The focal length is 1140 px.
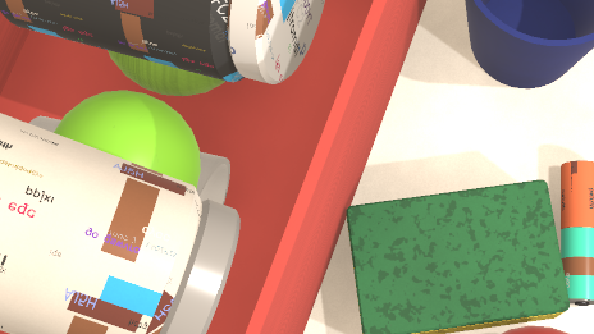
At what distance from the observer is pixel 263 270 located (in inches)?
23.01

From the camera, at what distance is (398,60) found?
57.6cm

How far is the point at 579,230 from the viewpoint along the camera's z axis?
0.561 metres

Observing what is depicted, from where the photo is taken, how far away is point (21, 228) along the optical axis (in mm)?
388
